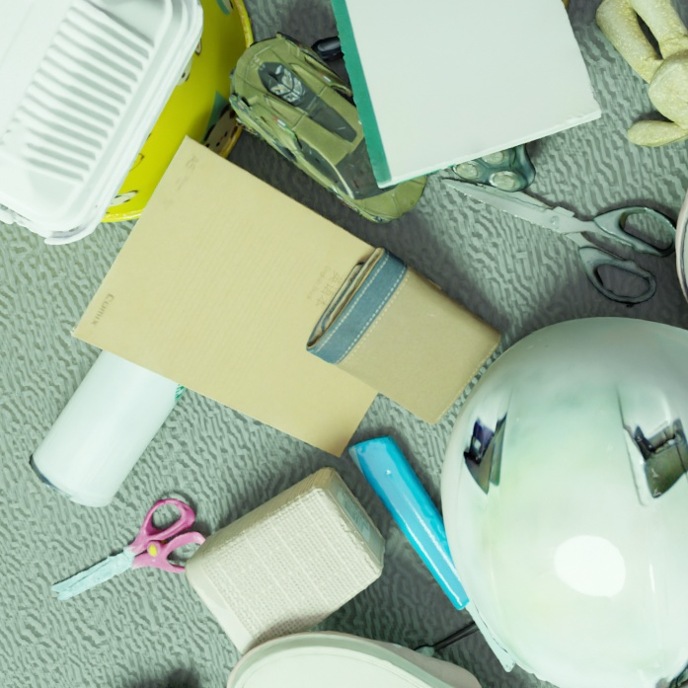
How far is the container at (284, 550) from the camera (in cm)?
64.9
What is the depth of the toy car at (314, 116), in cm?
62.8
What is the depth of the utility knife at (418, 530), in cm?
67.0
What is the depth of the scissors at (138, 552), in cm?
69.4
